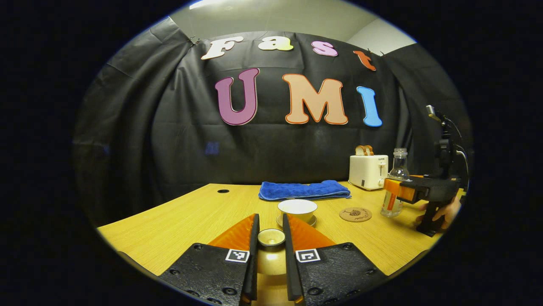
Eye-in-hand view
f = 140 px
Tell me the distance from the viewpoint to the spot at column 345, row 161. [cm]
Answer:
63.1 centimeters
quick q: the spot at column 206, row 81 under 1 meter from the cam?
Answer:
yes
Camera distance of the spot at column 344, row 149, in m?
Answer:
0.625 meters
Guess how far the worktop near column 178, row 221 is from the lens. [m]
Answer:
0.238 meters
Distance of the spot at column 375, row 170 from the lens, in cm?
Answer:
41.7 centimeters
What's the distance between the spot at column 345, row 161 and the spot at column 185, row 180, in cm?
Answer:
85.7 centimeters
